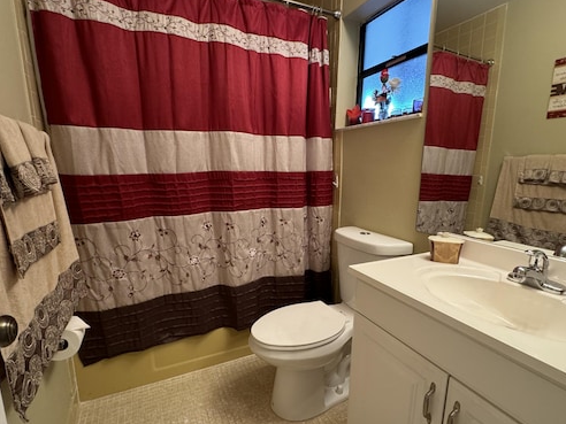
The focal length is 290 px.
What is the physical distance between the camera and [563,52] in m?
0.91

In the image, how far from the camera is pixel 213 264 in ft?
5.45

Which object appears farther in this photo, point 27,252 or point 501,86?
point 501,86

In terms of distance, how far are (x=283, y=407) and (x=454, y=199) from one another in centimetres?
124

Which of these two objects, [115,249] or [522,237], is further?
[115,249]

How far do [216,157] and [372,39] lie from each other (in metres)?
1.10

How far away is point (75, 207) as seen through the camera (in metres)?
1.35

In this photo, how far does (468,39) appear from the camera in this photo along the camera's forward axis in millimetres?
1156

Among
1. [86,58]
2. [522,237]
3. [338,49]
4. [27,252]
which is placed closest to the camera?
[27,252]

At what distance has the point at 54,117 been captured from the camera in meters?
1.30

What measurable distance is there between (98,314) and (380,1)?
2.08m

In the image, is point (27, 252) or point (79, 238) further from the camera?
point (79, 238)

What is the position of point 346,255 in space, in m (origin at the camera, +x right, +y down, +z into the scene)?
(0.36, 0.25, 1.63)

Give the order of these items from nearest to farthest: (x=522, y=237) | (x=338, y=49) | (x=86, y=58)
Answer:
(x=522, y=237) → (x=86, y=58) → (x=338, y=49)

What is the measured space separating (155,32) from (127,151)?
56 cm

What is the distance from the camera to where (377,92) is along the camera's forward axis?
1.62m

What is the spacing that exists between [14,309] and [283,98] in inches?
57.3

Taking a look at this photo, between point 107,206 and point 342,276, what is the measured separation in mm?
1259

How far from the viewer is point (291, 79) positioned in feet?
5.62

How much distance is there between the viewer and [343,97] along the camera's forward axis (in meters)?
1.80

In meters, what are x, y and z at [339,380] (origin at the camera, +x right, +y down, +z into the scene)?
(0.31, 0.91, 1.53)

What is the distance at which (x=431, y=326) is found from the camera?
77cm

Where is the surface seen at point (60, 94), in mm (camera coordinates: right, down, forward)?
(-929, -486, 1290)
